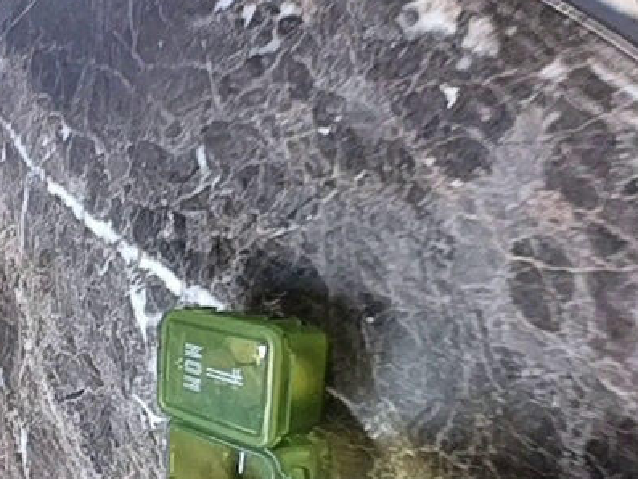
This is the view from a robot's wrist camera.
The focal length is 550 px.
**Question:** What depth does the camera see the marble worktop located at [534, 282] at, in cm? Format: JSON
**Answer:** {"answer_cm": 10.9}

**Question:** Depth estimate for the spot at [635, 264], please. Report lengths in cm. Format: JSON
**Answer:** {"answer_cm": 9.7}

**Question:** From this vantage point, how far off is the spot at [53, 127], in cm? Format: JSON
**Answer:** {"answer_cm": 23.0}

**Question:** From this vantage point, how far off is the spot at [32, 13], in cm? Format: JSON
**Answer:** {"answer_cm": 26.2}

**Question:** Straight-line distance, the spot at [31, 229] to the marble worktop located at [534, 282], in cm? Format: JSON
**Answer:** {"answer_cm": 21.8}

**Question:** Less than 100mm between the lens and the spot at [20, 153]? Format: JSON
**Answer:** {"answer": false}

